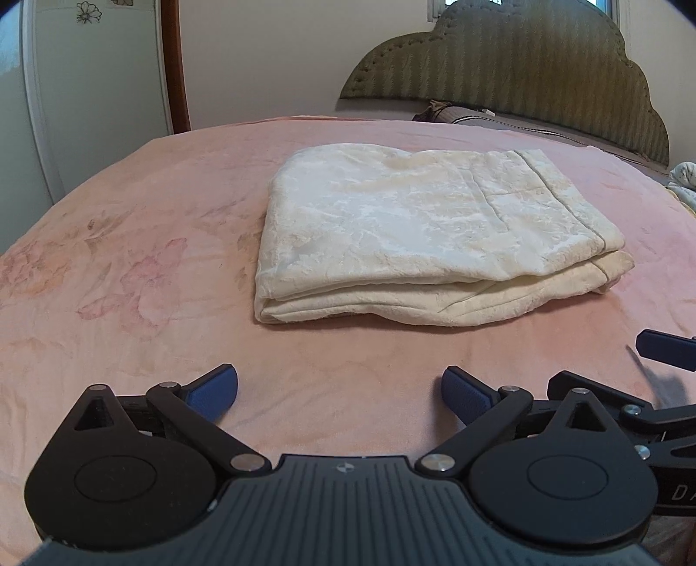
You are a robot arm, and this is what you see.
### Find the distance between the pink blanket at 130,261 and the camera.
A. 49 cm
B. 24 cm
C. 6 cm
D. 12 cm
B

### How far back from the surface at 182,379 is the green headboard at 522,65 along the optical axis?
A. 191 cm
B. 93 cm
B

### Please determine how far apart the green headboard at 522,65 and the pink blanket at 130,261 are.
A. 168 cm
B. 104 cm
A

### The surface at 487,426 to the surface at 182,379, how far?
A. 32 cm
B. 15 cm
B

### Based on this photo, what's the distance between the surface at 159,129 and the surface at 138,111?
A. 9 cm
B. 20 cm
B

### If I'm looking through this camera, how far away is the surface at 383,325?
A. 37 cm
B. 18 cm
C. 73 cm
B

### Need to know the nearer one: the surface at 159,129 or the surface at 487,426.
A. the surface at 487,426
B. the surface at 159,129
A

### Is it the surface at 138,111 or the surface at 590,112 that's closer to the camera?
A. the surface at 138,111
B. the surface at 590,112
A

